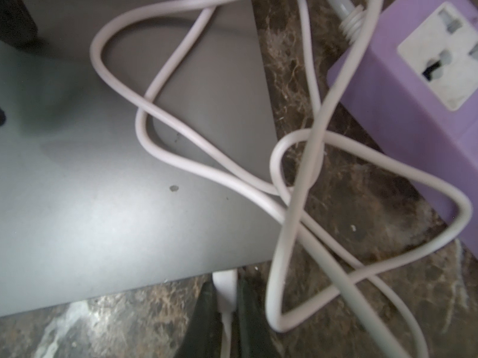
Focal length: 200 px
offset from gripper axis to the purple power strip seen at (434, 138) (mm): right: 86, up: 64
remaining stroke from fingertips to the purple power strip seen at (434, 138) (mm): 20
